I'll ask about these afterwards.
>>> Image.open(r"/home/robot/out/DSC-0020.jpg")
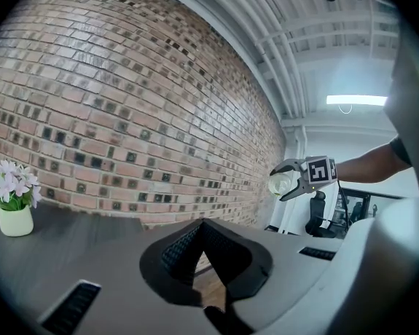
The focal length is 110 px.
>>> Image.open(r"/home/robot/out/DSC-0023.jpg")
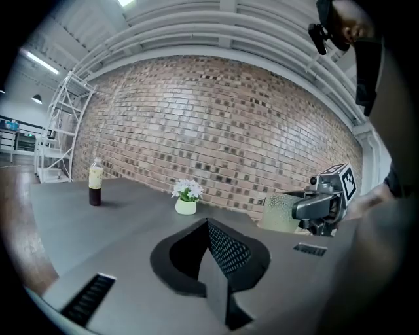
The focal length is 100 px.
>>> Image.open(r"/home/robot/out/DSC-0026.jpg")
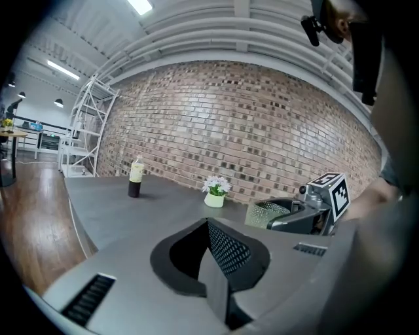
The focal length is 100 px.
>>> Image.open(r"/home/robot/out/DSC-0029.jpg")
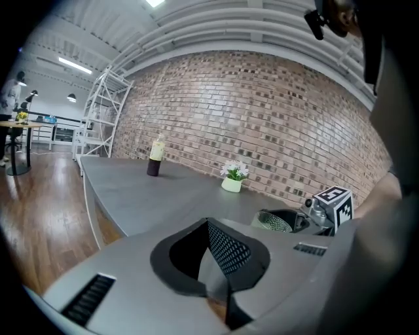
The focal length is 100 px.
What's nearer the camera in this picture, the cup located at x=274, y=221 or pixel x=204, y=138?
The nearer one is the cup located at x=274, y=221.
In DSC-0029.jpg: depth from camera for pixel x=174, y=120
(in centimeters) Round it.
Looks like 103 centimeters.
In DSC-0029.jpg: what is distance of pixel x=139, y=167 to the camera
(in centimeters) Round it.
That's 50 centimeters.
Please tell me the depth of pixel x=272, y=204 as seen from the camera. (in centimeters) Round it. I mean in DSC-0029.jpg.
I'd estimate 58 centimeters.
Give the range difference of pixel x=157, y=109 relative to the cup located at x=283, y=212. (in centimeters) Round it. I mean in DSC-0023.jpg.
Roughly 69 centimeters.
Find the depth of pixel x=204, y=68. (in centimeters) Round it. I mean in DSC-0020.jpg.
That's 61 centimeters.
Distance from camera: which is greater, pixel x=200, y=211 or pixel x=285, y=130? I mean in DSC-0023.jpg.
Pixel x=285, y=130, it's more distant.
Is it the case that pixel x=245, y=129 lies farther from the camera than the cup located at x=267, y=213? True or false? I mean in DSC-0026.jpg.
True
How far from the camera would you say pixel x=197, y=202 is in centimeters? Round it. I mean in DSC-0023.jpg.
Maybe 79 centimeters.
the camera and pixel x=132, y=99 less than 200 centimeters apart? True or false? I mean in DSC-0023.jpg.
True
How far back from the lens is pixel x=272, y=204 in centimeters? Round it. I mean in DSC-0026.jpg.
Close to 19 centimeters.
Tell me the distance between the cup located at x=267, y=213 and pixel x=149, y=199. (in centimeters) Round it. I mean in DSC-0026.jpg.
Straight line: 54 centimeters.
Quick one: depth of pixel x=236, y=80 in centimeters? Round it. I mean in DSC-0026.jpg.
Its depth is about 86 centimeters.
